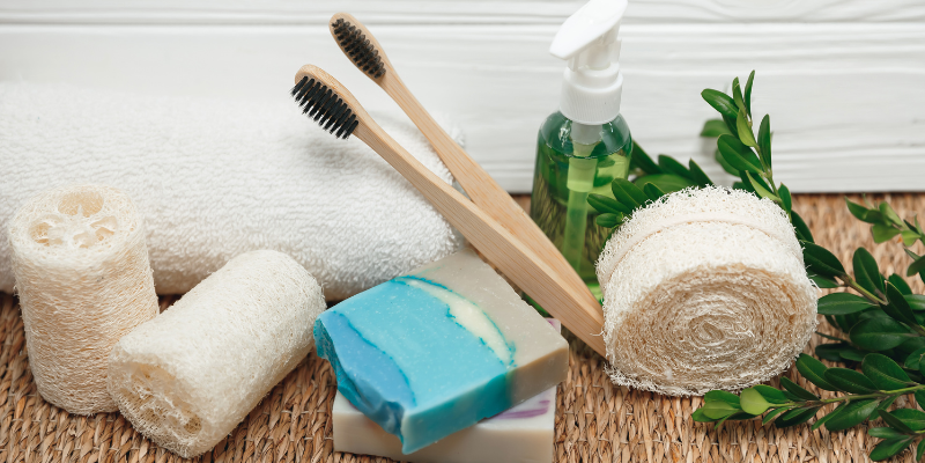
What does the green liquid soap seen at (574, 182) measure across? Reply in plain English.
About 4.3 cm, judging by the image.

Judging true size rather than image size, which is larger, the rolled loofah seen at (80, 289) or the bamboo toothbrush seen at (451, 204)? Reply in plain English.
The bamboo toothbrush is physically larger.

For the rolled loofah seen at (80, 289), is its width over 10 cm? (Y/N)
N

